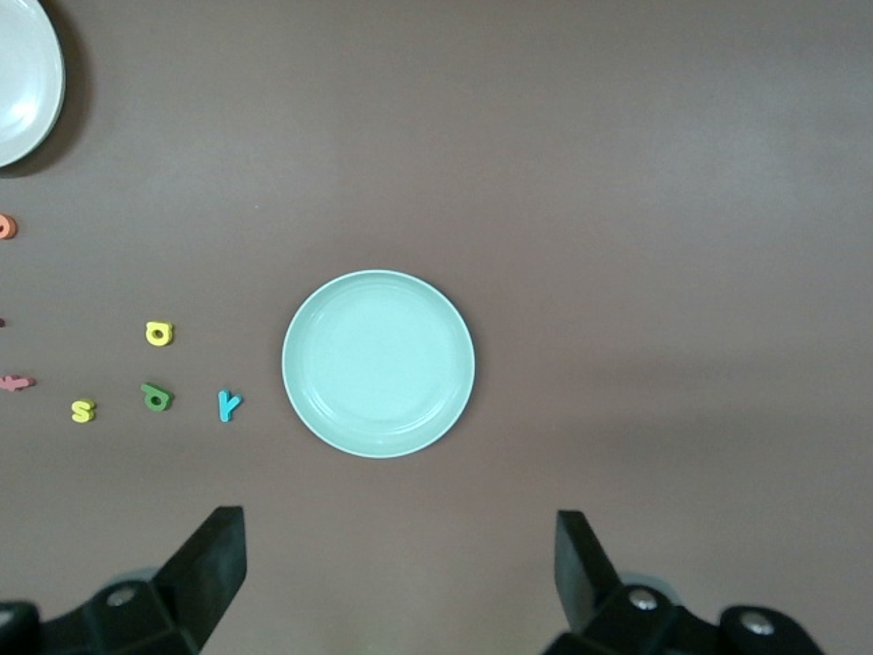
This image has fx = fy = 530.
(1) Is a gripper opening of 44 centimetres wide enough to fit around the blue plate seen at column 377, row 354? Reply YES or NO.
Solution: YES
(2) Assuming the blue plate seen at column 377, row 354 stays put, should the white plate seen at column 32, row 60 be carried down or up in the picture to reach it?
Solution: Down
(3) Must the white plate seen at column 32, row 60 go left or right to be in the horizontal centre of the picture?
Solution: Right
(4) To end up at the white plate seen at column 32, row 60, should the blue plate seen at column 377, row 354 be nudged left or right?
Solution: Left
